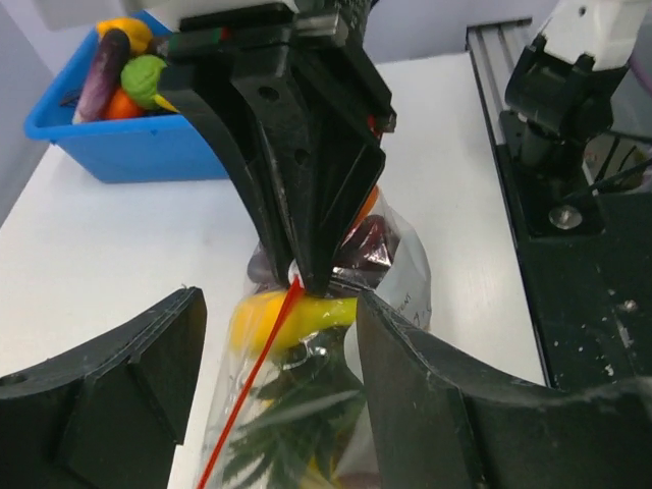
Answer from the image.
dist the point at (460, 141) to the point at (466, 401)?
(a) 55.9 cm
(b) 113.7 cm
(a)
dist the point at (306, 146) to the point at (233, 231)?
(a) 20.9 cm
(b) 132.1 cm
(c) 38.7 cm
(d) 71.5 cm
(c)
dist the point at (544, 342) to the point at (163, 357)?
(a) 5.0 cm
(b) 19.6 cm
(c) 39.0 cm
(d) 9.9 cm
(c)
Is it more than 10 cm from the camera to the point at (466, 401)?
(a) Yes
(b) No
(b)
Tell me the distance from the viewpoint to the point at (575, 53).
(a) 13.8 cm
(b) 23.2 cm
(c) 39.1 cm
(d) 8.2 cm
(c)
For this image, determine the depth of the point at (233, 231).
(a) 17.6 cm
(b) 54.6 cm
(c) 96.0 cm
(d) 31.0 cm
(b)
